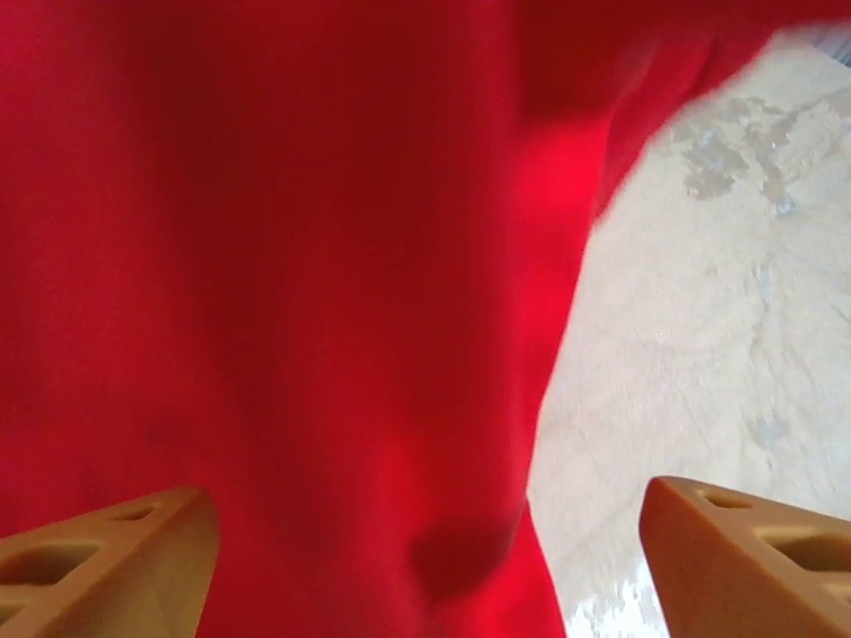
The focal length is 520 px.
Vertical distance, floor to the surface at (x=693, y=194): 0.0 cm
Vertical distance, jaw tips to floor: 14.1 cm
